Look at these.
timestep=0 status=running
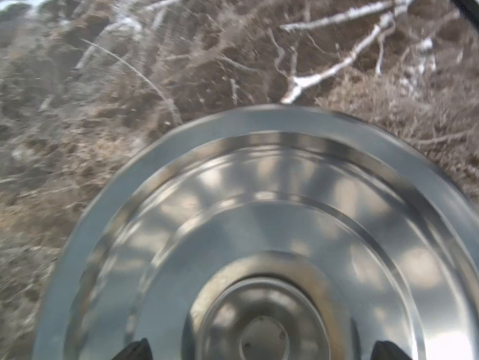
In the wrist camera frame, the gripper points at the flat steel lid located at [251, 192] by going up.
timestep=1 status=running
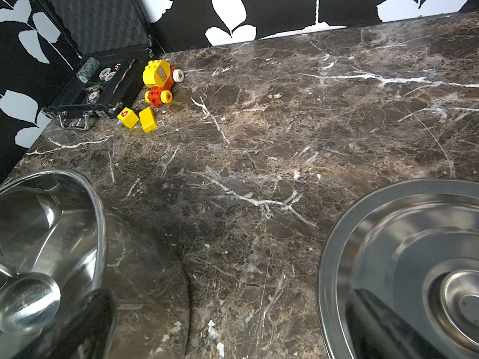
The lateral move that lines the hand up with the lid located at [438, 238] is 22 cm right.
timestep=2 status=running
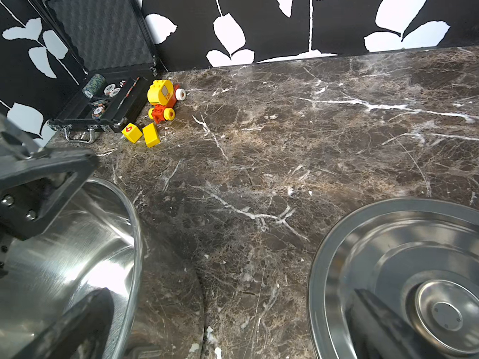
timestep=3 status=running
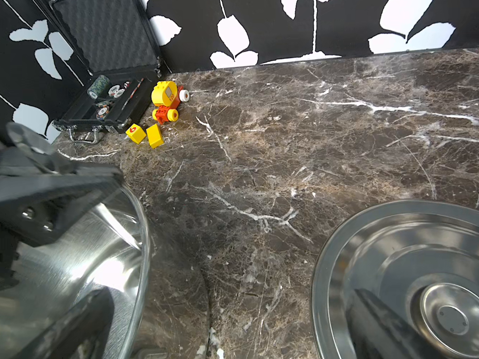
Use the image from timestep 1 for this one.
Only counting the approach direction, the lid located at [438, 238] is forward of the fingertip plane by 13 cm.
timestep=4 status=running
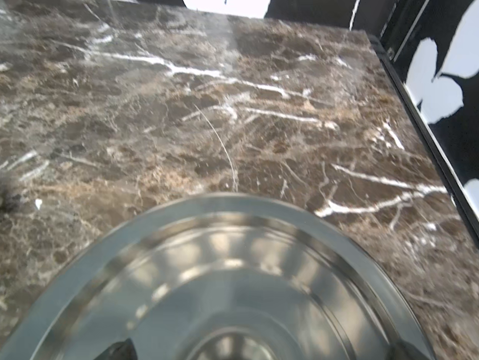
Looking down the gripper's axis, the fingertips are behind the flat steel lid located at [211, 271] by 7 cm.
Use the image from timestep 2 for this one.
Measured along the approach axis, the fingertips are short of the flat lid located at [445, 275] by 12 cm.
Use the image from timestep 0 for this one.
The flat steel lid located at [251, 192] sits 15 cm from the camera.
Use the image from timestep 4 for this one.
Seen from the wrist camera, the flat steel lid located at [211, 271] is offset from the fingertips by 3 cm left.
